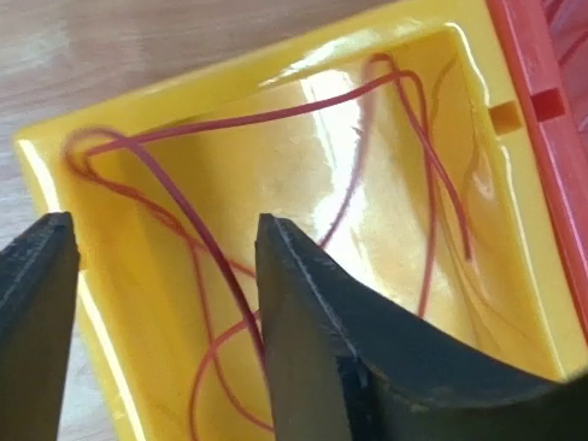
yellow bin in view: Yes.
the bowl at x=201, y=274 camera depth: Not visible.
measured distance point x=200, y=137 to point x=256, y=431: 108 mm.
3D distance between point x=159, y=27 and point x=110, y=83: 26 mm.
